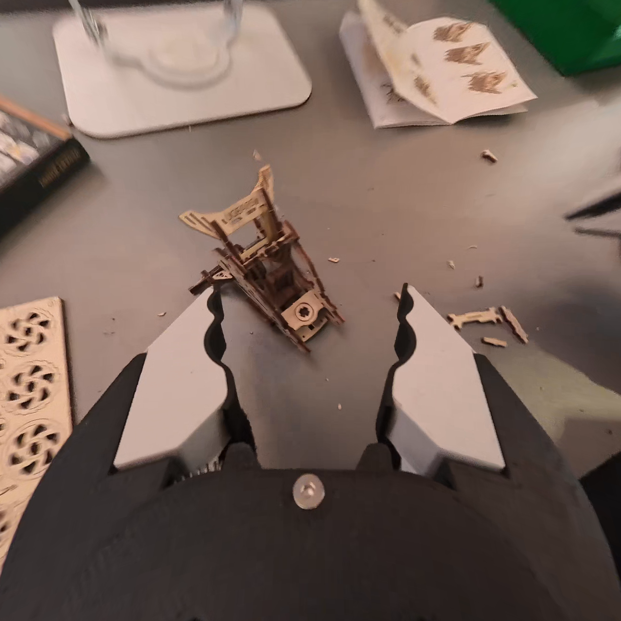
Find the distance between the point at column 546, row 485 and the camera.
2.1 inches.
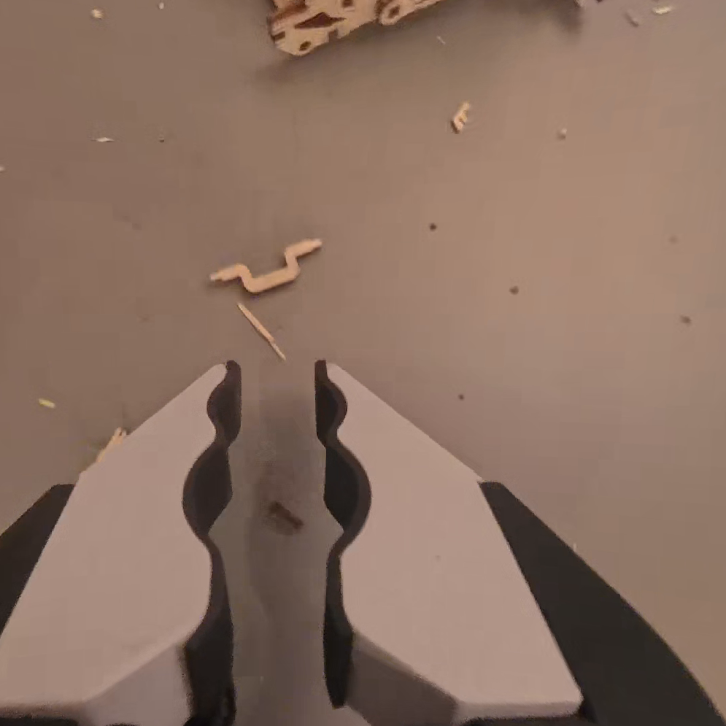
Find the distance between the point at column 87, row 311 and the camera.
6.4 inches.
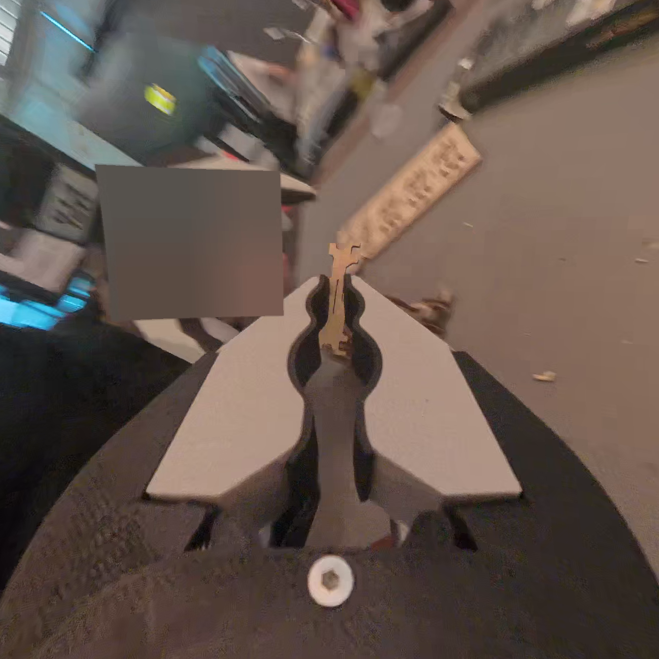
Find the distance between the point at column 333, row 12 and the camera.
51.5 inches.
